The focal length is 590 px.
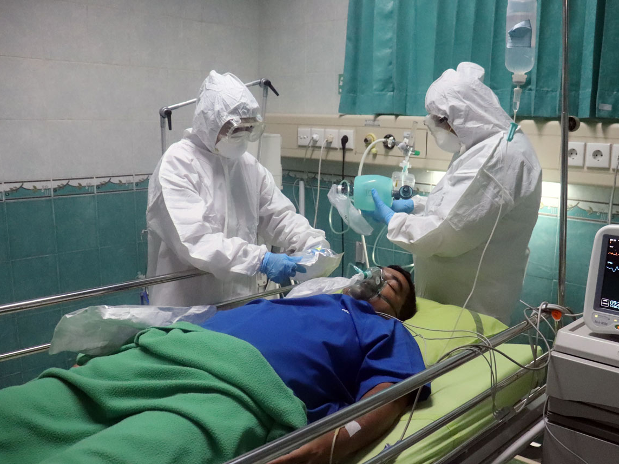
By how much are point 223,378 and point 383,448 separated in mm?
457

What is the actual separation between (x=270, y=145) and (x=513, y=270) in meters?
1.44

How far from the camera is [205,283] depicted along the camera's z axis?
8.03 feet

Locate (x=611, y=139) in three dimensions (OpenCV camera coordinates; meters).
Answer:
(1.23, -0.38, 2.39)

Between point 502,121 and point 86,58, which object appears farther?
point 86,58

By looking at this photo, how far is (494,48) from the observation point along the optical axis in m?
2.76

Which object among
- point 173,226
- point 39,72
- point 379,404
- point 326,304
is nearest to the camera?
point 379,404

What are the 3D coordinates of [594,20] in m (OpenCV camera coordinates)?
(1.16, -0.86, 2.39)

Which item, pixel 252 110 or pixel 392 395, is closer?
pixel 392 395

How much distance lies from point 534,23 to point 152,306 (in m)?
1.62

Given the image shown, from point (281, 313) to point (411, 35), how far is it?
1891 millimetres

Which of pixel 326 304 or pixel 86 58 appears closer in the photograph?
pixel 326 304

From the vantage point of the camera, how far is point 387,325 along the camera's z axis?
187cm

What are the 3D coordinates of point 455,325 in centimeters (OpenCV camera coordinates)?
(54, 34, 215)

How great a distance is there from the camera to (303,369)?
1633 mm

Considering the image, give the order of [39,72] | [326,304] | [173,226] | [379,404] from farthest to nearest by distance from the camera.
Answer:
[39,72] → [173,226] → [326,304] → [379,404]

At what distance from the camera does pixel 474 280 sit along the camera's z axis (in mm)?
2381

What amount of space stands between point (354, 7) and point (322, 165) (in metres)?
0.95

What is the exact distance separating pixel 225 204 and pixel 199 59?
5.22ft

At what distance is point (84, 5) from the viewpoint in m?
3.10

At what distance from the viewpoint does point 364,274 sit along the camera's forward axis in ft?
7.02

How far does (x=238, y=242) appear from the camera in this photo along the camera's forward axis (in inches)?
88.6

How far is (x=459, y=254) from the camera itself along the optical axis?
7.81ft
